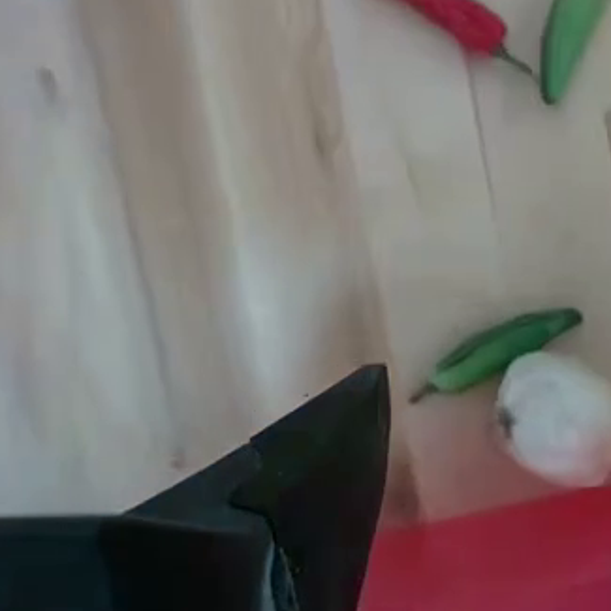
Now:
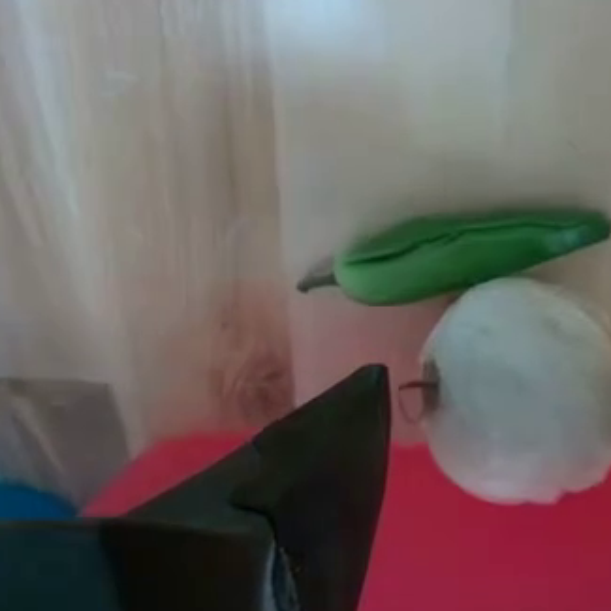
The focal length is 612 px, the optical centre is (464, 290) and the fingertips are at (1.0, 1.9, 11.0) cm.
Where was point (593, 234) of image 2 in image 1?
[573, 318]
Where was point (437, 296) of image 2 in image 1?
[495, 374]
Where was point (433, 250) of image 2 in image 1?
[486, 346]
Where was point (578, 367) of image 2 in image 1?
[587, 404]
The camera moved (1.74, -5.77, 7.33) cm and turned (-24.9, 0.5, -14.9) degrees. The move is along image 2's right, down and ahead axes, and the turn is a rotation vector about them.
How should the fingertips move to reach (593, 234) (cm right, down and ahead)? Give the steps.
In image 1: (573, 318)
Lens distortion: small
With the camera's turn undone = (573, 318) rotated by (24.9, -0.5, 14.9) degrees = (600, 72)
Parallax in y = 72 − 234 = -162 px
Pixels from centre = 72 − 290 = -218 px
Depth = (focal length × move down − pixels from centre × move ahead) ÷ parallax = (612 × (-5.77) − (-218) × 7.33) ÷ (-162) = (-3531.24 − (-1597.94)) ÷ (-162) = -1933.3 ÷ (-162) = 11.9 cm
Right of the camera = (x − centre x) × depth ÷ focal length = (593 − 464) × 11.9 ÷ 612 = 2.5 cm
Down from the camera = (y − centre y) × depth ÷ focal length = (234 − 290) × 11.9 ÷ 612 = -1.1 cm
Offset = (right, down, depth) − fingertips = (2.5, -1.1, 11.9) − (1.0, 1.9, 11.0) = (1.5, -3.0, 0.9) cm
Would closing now pinch that exact spot? no
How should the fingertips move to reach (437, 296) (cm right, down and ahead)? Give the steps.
In image 1: (495, 374)
Lens distortion: small
With the camera's turn undone = (495, 374) rotated by (24.9, -0.5, 14.9) degrees = (503, 110)
Parallax in y = 110 − 296 = -186 px
Pixels from centre = 110 − 290 = -180 px
Depth = (focal length × move down − pixels from centre × move ahead) ÷ parallax = (612 × (-5.77) − (-180) × 7.33) ÷ (-186) = (-3531.24 − (-1319.4)) ÷ (-186) = -2211.84 ÷ (-186) = 11.9 cm
Right of the camera = (x − centre x) × depth ÷ focal length = (437 − 464) × 11.9 ÷ 612 = -0.5 cm
Down from the camera = (y − centre y) × depth ÷ focal length = (296 − 290) × 11.9 ÷ 612 = 0.1 cm
Offset = (right, down, depth) − fingertips = (-0.5, 0.1, 11.9) − (1.0, 1.9, 11.0) = (-1.5, -1.8, 0.9) cm
Would closing now pinch that exact spot? maybe
